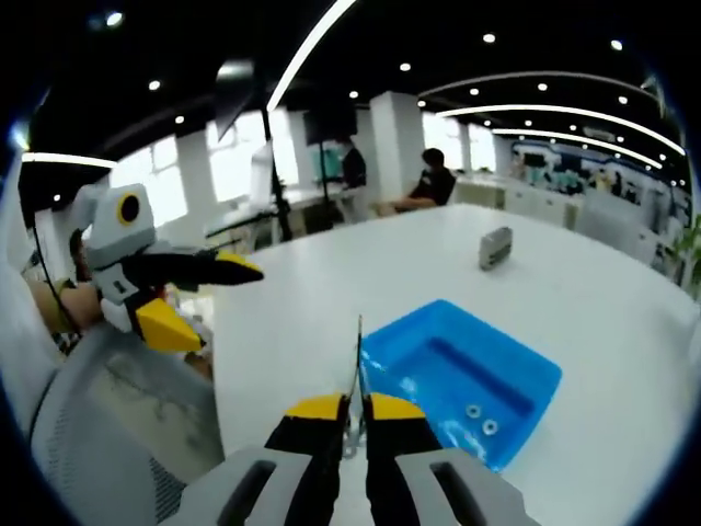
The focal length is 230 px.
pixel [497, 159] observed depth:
5.06m
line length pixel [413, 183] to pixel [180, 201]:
4.04m
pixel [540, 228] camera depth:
0.64m
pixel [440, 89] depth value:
2.81m
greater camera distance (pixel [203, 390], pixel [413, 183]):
pixel [413, 183]
